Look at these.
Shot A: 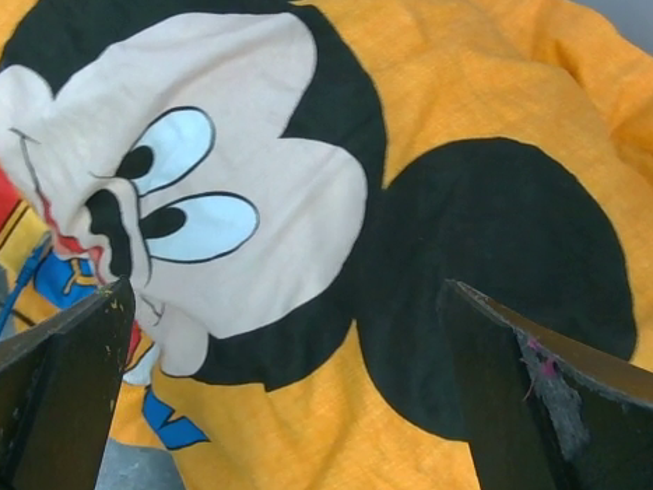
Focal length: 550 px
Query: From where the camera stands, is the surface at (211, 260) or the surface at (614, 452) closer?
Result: the surface at (614, 452)
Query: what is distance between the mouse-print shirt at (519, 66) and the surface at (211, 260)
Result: 191 millimetres
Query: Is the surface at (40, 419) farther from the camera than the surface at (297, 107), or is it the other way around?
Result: the surface at (297, 107)
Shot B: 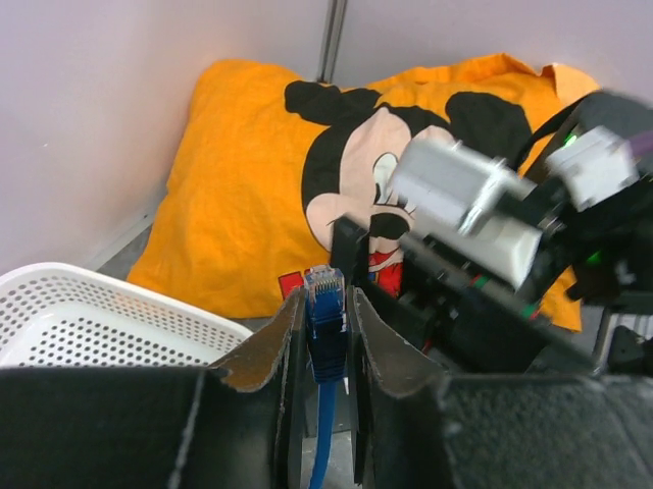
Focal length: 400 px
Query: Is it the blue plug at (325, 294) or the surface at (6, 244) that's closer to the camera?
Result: the blue plug at (325, 294)
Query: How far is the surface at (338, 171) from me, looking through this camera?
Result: 542 millimetres
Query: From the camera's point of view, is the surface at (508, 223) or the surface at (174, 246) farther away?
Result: the surface at (174, 246)
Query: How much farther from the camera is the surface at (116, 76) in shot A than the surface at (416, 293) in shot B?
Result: 65 millimetres
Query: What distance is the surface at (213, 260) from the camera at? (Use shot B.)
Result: 540 millimetres
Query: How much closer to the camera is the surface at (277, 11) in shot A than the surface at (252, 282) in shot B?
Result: 270 millimetres
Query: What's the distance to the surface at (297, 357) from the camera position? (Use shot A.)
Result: 290 millimetres
